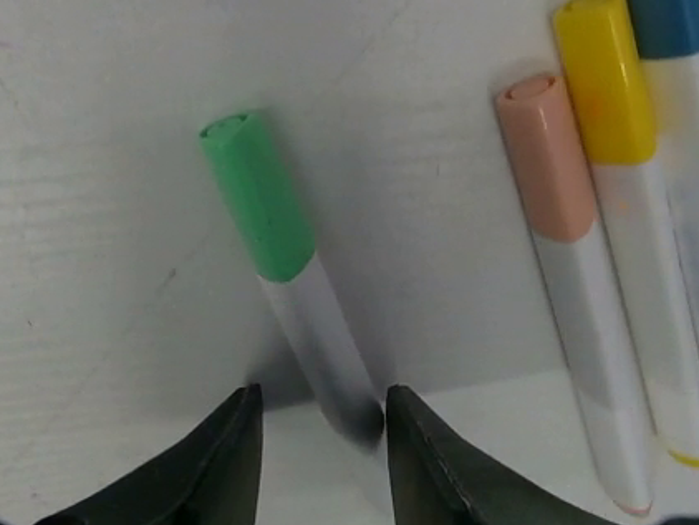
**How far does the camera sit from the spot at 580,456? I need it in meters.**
0.177 m

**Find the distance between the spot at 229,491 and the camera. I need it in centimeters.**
8.6 cm

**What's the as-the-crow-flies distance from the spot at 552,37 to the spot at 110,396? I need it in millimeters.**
120 mm

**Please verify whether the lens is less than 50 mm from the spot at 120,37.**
no

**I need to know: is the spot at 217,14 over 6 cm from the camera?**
yes

